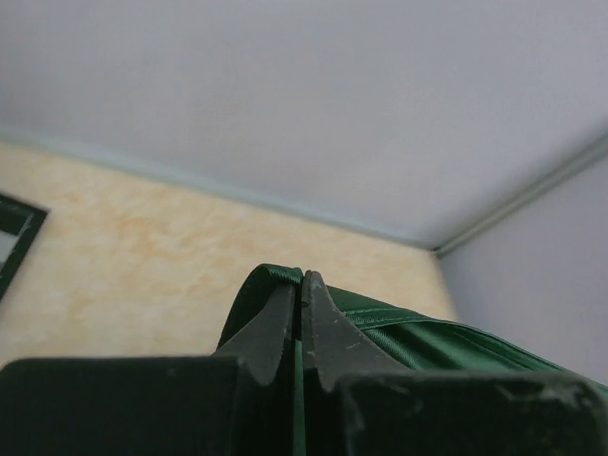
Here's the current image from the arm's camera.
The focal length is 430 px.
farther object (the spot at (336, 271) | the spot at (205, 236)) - the spot at (336, 271)
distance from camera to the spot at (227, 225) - 27.7 in
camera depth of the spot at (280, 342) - 3.4 in
